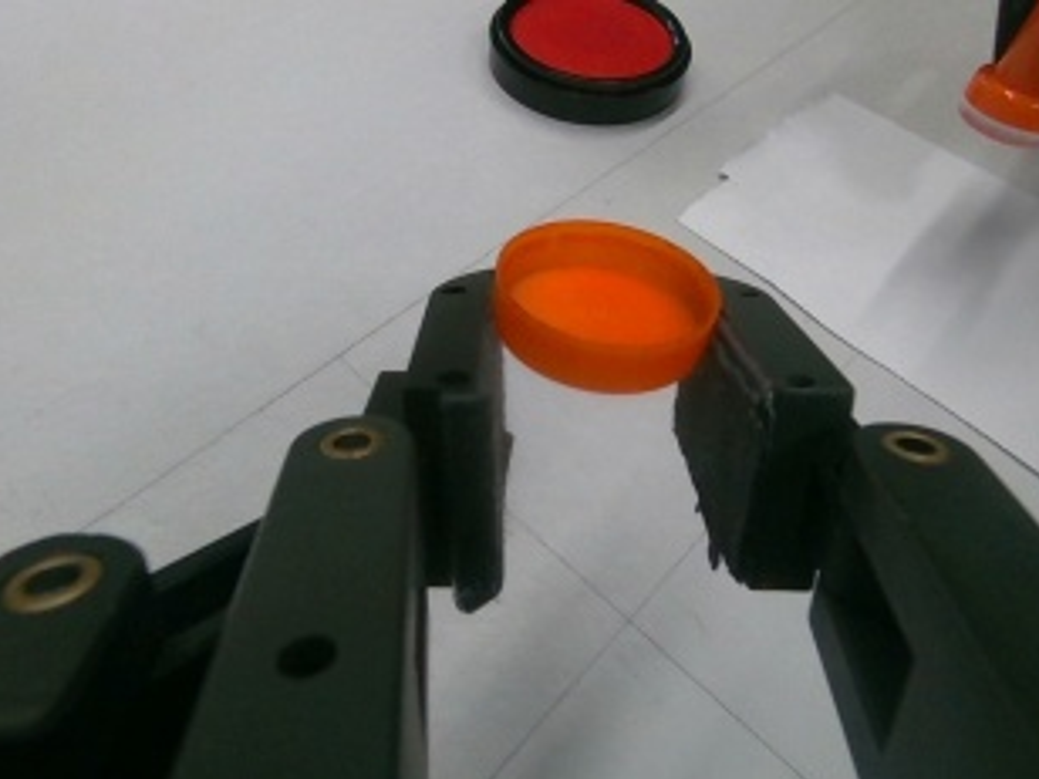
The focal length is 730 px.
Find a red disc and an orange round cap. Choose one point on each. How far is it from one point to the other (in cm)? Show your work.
Red disc: pixel (598, 42), depth ~ 24.4 cm
Orange round cap: pixel (571, 261), depth ~ 11.6 cm
Offset across the image ~ 10.0 cm
Depth offset = 24.4 - 11.6 = 12.8 cm
Straight-line distance = sqrt(offset across the image**2 + depth offset**2) = sqrt(10.0**2 + 12.8**2) = 16.2 cm
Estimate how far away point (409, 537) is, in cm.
6.5
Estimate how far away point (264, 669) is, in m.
0.052
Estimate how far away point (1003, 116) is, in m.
0.181
